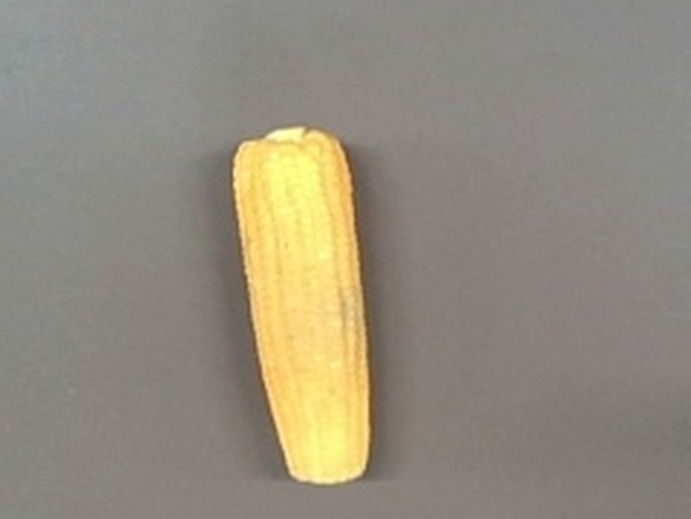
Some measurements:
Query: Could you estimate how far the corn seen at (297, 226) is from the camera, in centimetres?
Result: 46.5cm
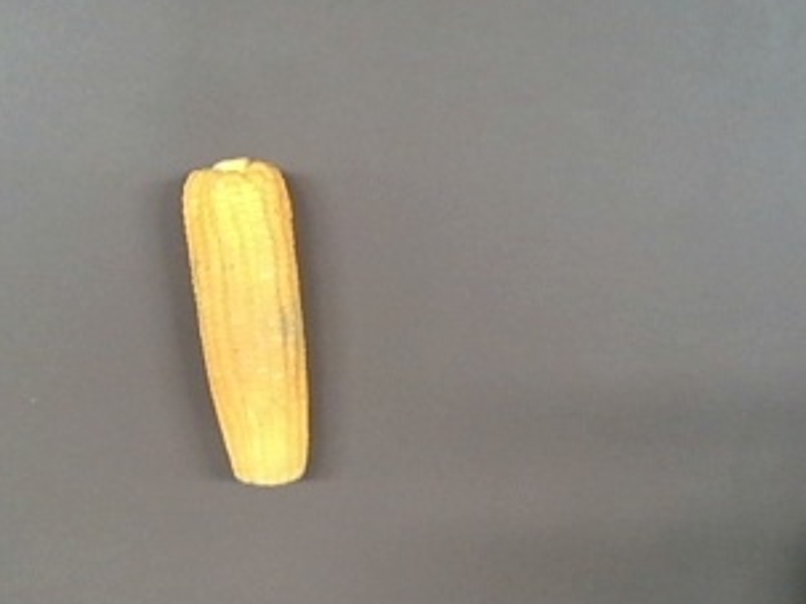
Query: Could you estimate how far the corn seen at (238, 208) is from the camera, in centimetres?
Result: 46.4cm
